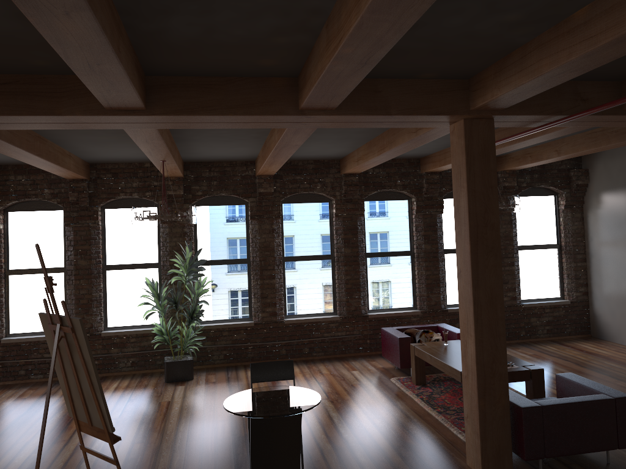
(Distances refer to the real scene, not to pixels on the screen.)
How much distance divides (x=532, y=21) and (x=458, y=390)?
5.12m

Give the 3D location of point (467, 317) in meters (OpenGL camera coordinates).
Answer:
(1.36, -0.95, -4.76)

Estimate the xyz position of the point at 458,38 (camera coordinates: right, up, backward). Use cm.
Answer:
(97, 114, -359)

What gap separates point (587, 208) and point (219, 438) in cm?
790

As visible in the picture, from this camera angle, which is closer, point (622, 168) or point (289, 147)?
point (289, 147)

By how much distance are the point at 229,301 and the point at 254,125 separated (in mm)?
5129

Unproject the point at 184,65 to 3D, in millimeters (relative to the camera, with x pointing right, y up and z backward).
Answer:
(-930, 1046, -3934)

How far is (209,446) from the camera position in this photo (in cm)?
552

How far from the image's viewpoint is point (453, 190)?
4949 mm

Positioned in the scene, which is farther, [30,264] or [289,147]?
[30,264]

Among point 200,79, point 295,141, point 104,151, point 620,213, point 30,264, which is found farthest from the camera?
point 620,213

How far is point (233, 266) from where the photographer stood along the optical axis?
919 cm

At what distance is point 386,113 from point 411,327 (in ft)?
16.2

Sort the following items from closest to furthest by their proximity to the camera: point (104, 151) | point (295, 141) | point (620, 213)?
point (295, 141), point (104, 151), point (620, 213)

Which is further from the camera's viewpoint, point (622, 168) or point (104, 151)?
point (622, 168)

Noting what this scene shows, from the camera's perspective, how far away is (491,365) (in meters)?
4.65

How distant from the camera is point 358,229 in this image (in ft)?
31.0

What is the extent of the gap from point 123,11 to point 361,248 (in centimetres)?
700

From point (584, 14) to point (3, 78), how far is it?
3933 mm

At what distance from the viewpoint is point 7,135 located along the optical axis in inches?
206

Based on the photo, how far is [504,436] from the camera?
4.64 meters

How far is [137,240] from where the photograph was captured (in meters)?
8.97

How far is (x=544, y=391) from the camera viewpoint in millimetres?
5927
